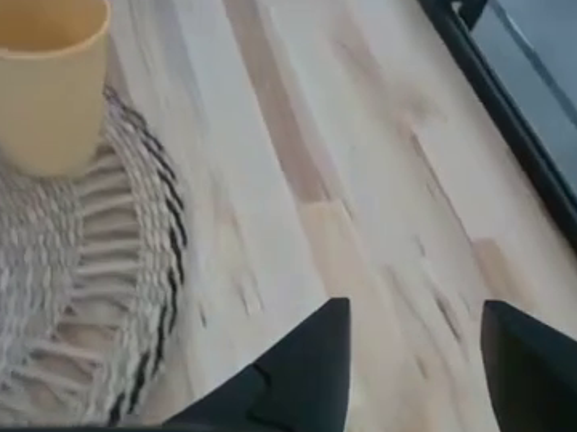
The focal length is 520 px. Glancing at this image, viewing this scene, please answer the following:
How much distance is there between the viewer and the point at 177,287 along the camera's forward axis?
0.326 meters

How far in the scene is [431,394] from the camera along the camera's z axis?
0.314 metres

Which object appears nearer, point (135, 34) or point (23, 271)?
point (23, 271)

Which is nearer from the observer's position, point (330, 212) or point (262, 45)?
point (330, 212)

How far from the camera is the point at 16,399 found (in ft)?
0.905

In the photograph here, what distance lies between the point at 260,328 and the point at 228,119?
17.5 cm

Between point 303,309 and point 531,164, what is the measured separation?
0.260m

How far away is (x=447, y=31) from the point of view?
21.20 inches

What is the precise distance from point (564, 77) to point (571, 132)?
1.176 feet

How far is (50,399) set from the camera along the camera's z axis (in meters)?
0.278

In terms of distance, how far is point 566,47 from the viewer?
92.93 inches

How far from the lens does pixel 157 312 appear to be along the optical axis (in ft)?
1.026

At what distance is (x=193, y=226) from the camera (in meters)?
0.355

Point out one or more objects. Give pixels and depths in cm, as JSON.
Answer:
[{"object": "cup", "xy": [16, 56], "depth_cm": 26.2}]

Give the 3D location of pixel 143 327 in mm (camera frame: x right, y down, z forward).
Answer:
(-80, 63, 306)

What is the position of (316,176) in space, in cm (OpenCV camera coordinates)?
(2.2, -3.0, 40.0)

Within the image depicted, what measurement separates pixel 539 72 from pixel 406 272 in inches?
86.59
